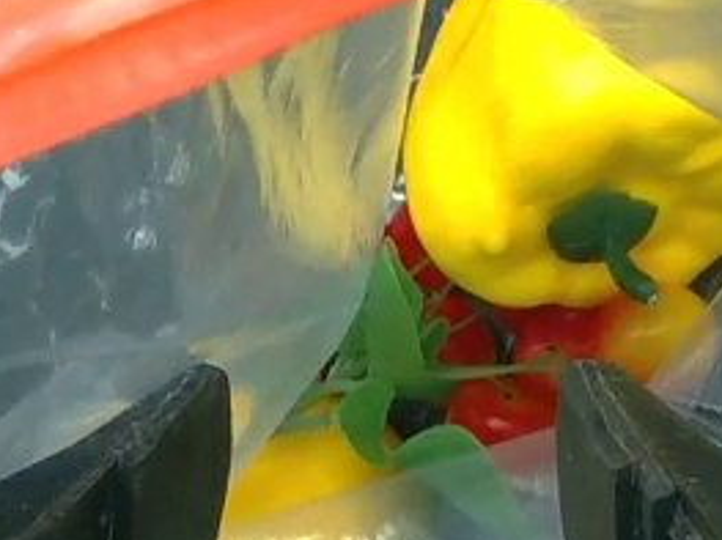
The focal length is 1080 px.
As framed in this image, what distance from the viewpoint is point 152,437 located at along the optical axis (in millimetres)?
114

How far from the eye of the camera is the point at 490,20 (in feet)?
0.660

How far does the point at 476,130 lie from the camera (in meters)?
0.198

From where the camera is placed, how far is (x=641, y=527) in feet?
0.331

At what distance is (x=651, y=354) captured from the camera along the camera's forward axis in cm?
23.3

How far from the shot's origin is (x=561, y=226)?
19.9 cm

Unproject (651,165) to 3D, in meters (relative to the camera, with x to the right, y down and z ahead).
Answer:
(0.053, -0.019, 0.193)

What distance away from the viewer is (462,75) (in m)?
0.203

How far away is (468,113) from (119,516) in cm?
12.0

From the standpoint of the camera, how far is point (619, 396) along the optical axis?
0.407 ft

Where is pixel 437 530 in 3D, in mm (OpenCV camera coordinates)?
(18, 61, 253)

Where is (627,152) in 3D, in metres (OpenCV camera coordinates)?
(0.047, -0.021, 0.189)

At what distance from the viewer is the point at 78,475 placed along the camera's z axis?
100mm
